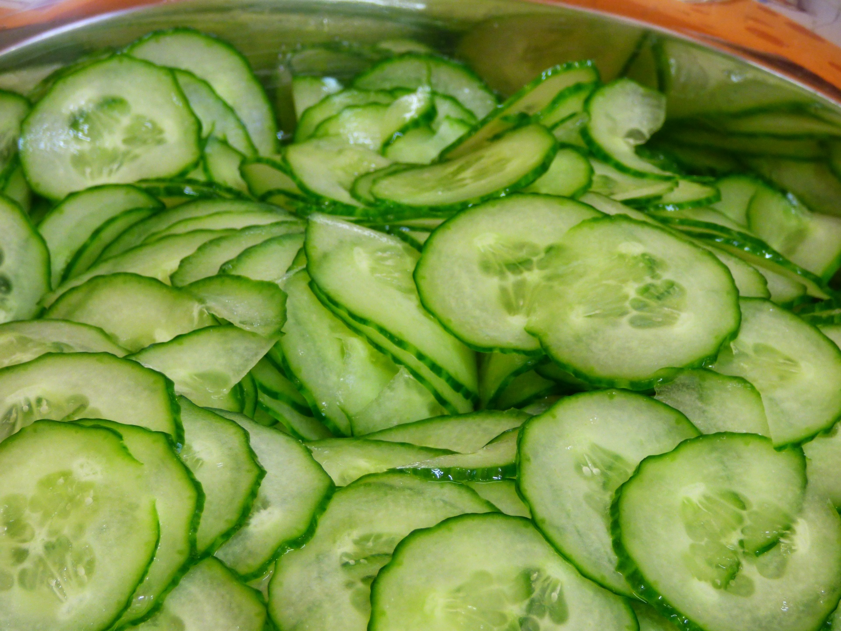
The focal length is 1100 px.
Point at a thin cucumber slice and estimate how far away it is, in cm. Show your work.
Pixel: (640, 317)
Opposite edges: (532, 304), (737, 305)
Size in pixels = √((737 - 532)² + (305 - 304)²) = 205 px
Actual size ≈ 4.5 cm
Depth = focal length × actual size / size in pixels = 1100 × 4.5 / 205 = 24.1 cm
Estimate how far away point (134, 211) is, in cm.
29.5
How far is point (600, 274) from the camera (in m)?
0.244
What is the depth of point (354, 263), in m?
0.254
